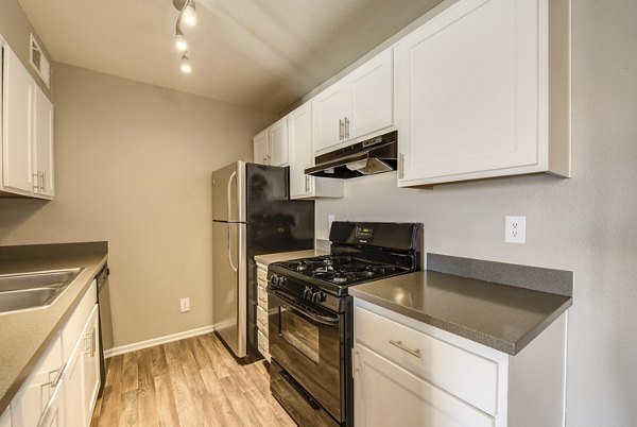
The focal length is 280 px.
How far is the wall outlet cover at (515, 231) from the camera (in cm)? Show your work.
Edges: (515, 215), (515, 243)
Physical size ~ 13.1 cm
Size in the image = 243 - 215 = 28 px
Depth = focal length * physical size / size in the image = 280 * 13.1 / 28 = 131.0 cm
